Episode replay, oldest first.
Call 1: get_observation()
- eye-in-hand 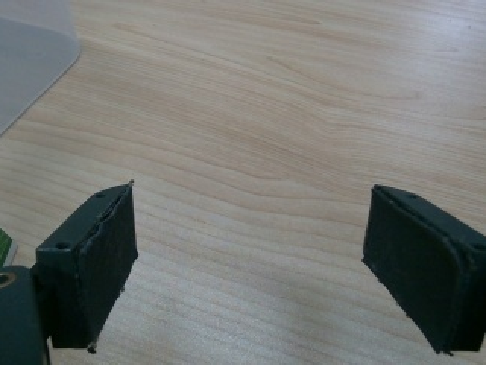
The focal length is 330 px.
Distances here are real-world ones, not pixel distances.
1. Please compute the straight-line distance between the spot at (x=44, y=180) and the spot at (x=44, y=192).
0.007 m
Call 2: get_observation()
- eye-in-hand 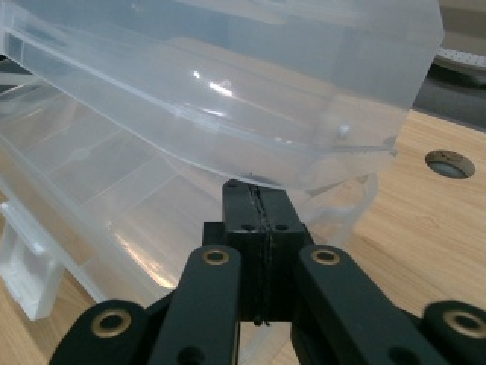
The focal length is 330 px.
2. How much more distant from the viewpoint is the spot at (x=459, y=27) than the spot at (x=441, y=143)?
0.776 m
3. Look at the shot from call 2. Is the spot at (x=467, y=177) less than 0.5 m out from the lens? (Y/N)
Y
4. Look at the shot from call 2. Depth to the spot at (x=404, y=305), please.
0.270 m
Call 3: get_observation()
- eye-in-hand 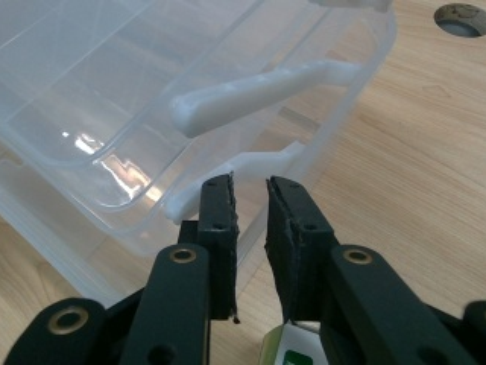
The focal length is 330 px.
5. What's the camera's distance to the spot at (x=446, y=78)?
0.283 m
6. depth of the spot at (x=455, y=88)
0.277 m
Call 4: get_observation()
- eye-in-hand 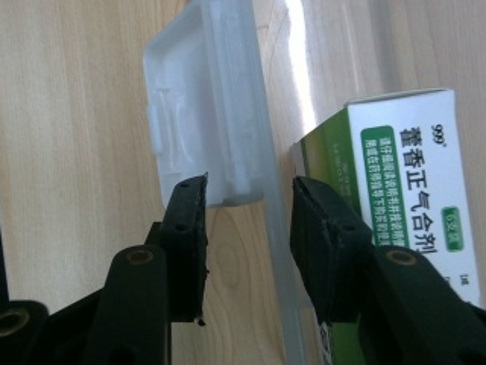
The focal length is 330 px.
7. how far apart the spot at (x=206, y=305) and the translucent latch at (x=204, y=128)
0.107 m
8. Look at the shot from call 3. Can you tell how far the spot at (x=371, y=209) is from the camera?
0.224 m
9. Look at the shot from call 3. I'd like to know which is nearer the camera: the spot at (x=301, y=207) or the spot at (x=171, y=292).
The spot at (x=171, y=292)
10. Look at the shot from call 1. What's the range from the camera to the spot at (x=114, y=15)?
0.245 m
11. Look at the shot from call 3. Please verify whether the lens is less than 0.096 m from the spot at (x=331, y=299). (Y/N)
Y
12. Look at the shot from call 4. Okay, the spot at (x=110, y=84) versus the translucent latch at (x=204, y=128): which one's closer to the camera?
The translucent latch at (x=204, y=128)
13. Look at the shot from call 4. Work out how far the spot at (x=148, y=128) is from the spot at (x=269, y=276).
0.107 m
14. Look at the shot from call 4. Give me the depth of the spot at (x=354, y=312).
0.078 m
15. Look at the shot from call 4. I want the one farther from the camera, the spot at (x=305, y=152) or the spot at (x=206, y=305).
The spot at (x=206, y=305)
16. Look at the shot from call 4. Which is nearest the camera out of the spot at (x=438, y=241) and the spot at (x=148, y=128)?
The spot at (x=438, y=241)
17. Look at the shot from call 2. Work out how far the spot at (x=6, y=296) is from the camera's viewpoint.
0.272 m
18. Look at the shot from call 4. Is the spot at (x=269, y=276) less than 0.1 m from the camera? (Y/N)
N
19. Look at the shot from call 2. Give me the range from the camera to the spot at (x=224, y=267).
0.071 m
